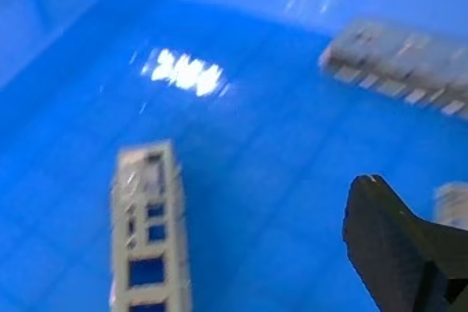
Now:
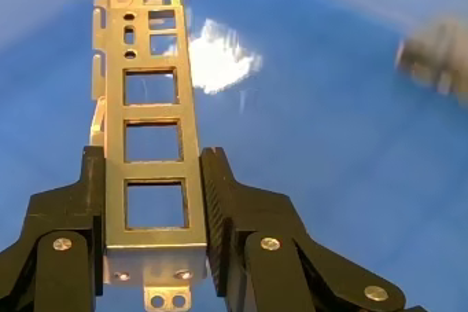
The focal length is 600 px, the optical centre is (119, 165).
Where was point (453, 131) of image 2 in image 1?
[380, 122]
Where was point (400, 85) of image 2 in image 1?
[329, 85]
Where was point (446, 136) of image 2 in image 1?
[374, 128]
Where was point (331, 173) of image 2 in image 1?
[276, 180]
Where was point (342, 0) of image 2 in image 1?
[271, 14]
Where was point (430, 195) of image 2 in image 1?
hidden
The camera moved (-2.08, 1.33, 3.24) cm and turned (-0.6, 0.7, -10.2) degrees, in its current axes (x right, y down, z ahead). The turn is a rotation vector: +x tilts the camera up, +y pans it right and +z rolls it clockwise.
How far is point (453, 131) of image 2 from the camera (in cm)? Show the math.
In image 1: (380, 122)
Lens distortion: small
With the camera's turn undone = (380, 122) rotated by (0.6, -0.7, 10.2) degrees = (375, 162)
Shift in x = 375 - 453 = -78 px
Pixels from centre = 375 - 119 = 256 px
Depth = (focal length * move right - pixels from centre * move ahead) / shift = (600 * (-2.08) - 256 * 3.24) / (-78) = (-1248 - 829.44) / (-78) = -2077.44 / (-78) = 26.6 cm
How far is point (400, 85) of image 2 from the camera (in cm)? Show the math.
In image 1: (329, 85)
Lens distortion: small
With the camera's turn undone = (329, 85) rotated by (0.6, -0.7, 10.2) degrees = (332, 117)
Shift in x = 332 - 400 = -68 px
Pixels from centre = 332 - 119 = 213 px
Depth = (focal length * move right - pixels from centre * move ahead) / shift = (600 * (-2.08) - 213 * 3.24) / (-68) = (-1248 - 690.12) / (-68) = -1938.12 / (-68) = 28.5 cm
